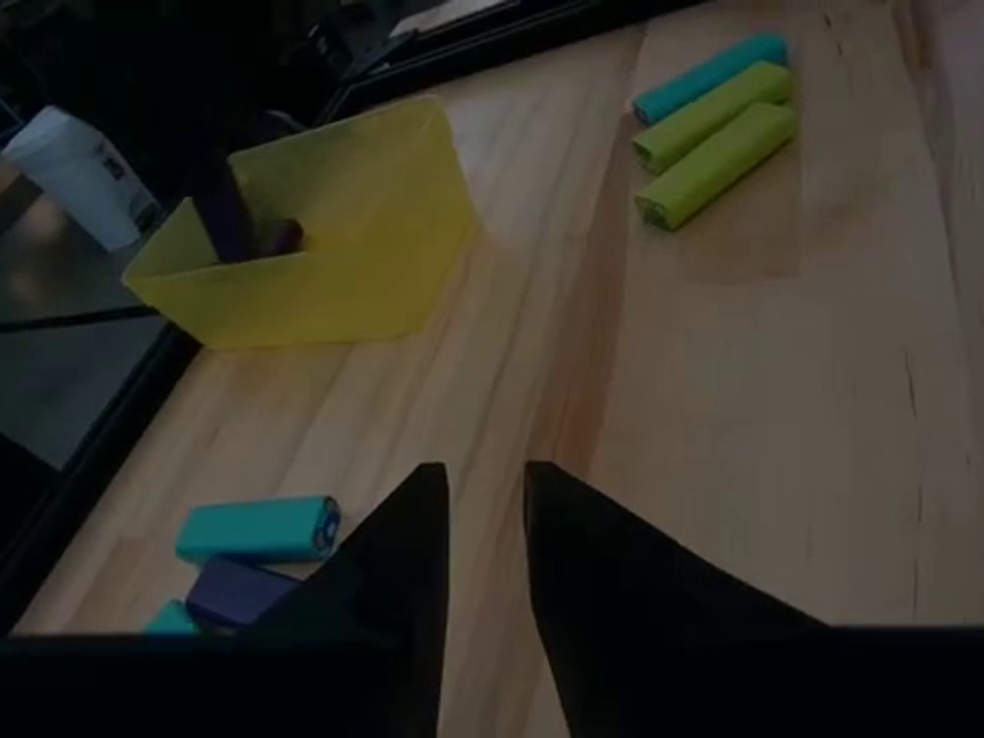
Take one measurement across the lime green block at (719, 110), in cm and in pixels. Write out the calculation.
Actual span ≈ 7.9 cm
Edges: (639, 158), (788, 71)
Span in pixels = sqrt((788 - 639)^2 + (158 - 71)^2) = 173 px
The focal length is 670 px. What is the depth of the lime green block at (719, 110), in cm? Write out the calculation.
Depth = focal length * actual span / span in pixels = 670 * 7.9 / 173 = 30.6 cm
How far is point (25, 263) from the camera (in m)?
3.748
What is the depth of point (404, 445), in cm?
29.0
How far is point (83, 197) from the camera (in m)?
3.003
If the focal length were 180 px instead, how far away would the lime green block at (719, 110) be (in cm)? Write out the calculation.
Depth = focal length * actual span / span in pixels = 180 * 7.9 / 173 = 8.2 cm
